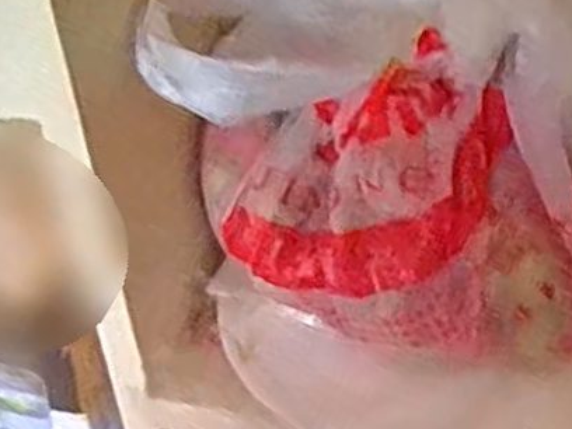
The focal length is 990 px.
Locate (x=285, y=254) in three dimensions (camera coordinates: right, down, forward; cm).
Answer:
(0.0, 1.5, 37.7)

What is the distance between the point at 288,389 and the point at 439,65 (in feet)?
0.466

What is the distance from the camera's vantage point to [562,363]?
0.355 m

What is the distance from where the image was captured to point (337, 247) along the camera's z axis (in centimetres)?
35.9

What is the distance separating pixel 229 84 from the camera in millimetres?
350

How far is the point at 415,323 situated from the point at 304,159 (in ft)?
0.251

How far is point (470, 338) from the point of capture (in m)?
0.358

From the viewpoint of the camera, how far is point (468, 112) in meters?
0.369

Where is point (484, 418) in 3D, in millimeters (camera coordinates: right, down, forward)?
(74, 76, 363)

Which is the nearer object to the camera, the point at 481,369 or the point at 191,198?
the point at 481,369

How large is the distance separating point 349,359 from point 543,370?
7.6cm

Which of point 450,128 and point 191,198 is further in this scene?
point 191,198

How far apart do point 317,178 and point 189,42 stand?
0.069 meters

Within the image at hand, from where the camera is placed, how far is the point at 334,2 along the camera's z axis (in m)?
0.377

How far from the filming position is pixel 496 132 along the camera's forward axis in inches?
14.44

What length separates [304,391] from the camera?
39.8cm

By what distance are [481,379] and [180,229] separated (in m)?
0.145

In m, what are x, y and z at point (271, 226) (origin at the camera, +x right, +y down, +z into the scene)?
(-0.005, 0.005, 0.380)

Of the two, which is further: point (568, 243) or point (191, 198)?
point (191, 198)

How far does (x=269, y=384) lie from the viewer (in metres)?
0.405

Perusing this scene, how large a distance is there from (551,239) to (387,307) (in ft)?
0.212
